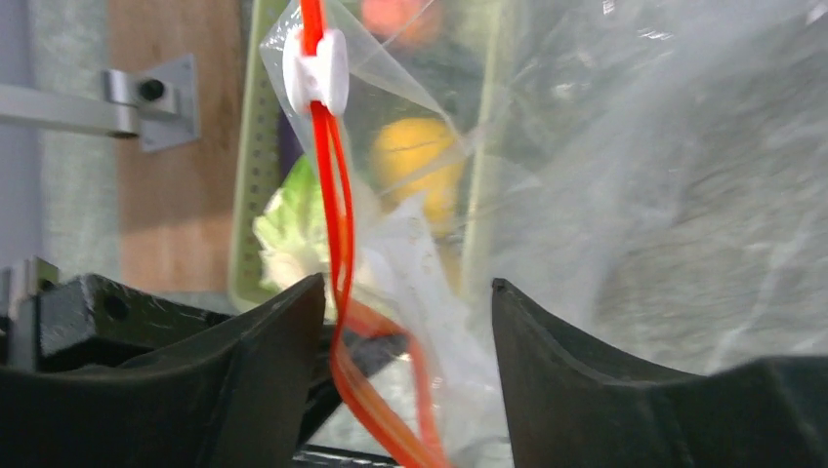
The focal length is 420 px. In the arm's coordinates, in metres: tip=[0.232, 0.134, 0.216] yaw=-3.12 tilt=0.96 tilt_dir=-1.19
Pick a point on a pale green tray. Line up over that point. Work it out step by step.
Pale green tray: at (257, 175)
Spot straight below the gripper: (536, 257)
Offset right in the image ≈ -0.219 m
Offset up in the image ≈ 0.069 m
Image right, in the arm's axes = (cos(yaw), sin(yaw)) = (cos(-3.12), sin(-3.12)) = (-1.000, -0.022)
Image up, in the arm's axes = (-sin(yaw), cos(yaw)) = (0.022, -1.000)
Move = offset right × image right + offset up × image up = -0.219 × (-1.000, -0.022) + 0.069 × (0.022, -1.000) = (0.221, -0.064) m
New position = tip + move = (0.232, 0.134) + (0.221, -0.064) = (0.453, 0.070) m
Distance to move = √(0.221² + (-0.064)²) = 0.230 m
Already lined up (within 0.02 m)? 0.230 ≥ 0.02, so no
